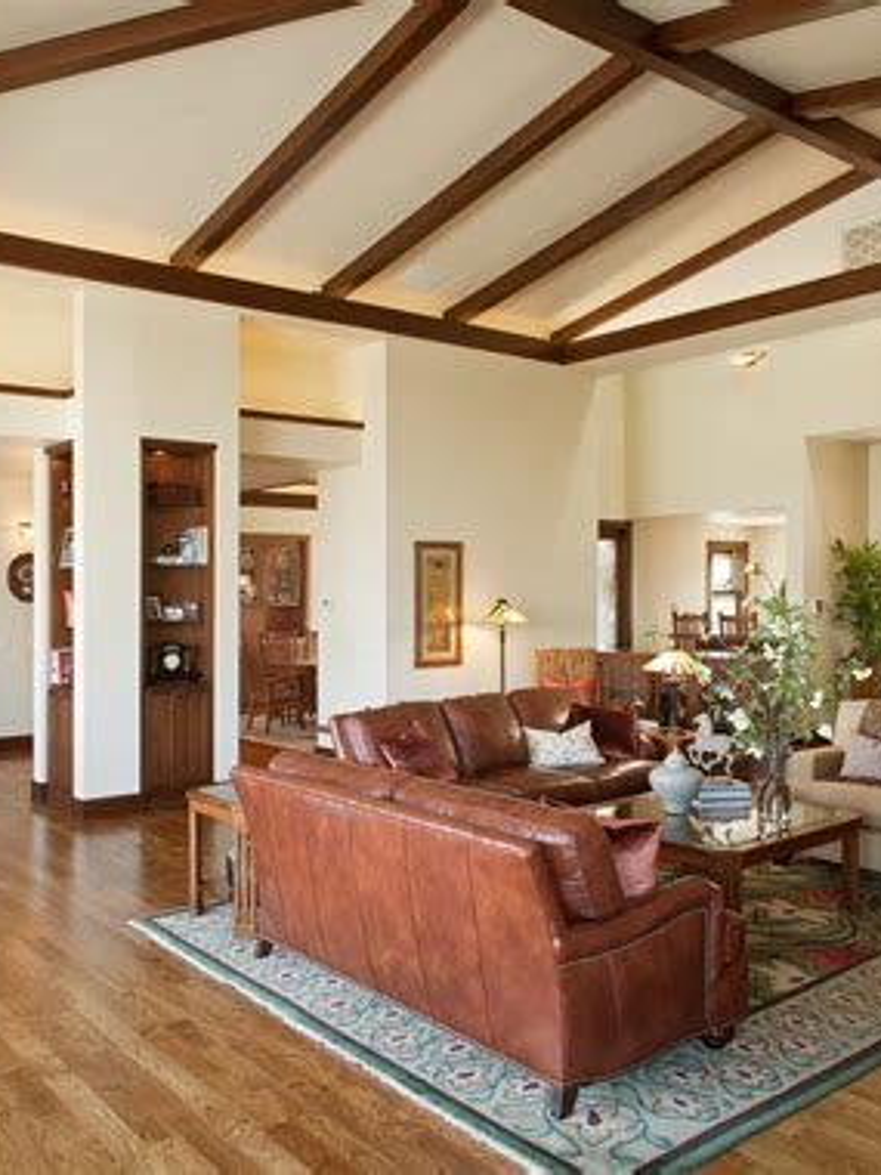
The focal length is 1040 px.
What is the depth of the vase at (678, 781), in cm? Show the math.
Edges: (656, 764), (692, 807)
True span ≈ 25.8 cm
Span in pixels = √((692 - 656)² + (807 - 764)²) = 56 px
Depth = focal length · true span / span in pixels = 1040 · 25.8 / 56 = 479.1 cm
